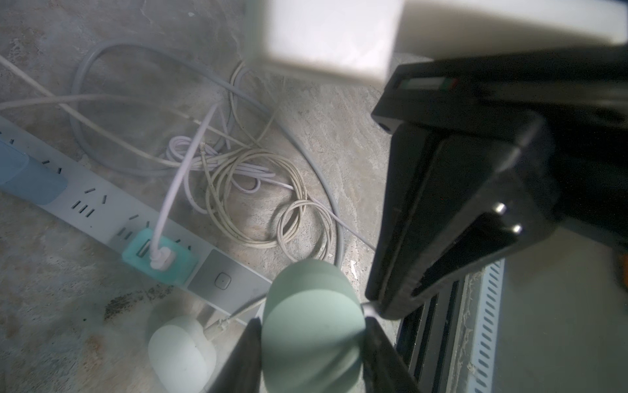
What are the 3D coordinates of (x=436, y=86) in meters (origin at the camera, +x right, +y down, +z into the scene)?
(0.050, -0.043, 0.087)

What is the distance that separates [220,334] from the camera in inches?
8.65

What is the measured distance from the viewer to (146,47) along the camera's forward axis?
28.5cm

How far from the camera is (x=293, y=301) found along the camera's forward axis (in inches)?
3.14

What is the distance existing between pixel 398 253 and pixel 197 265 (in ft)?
0.609

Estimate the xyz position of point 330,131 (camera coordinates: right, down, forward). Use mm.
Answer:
(33, -99, 337)

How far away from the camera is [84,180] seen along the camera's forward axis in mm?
199

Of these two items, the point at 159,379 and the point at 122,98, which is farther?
the point at 122,98

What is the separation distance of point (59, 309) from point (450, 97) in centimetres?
31.6

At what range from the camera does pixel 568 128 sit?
0.060 m

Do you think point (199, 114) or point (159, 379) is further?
point (199, 114)

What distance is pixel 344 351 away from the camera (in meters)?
0.082

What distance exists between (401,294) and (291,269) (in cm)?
4.8

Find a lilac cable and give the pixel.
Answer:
(183, 163)

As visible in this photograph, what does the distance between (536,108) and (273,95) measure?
31.2cm

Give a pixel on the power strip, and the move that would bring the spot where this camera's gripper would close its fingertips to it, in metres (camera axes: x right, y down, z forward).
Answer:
(224, 282), offset (-0.080, 0.022, 0.112)

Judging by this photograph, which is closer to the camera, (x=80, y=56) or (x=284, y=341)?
(x=284, y=341)

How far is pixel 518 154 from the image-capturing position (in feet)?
0.201

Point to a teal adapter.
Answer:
[183,265]

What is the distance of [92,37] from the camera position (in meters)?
0.268
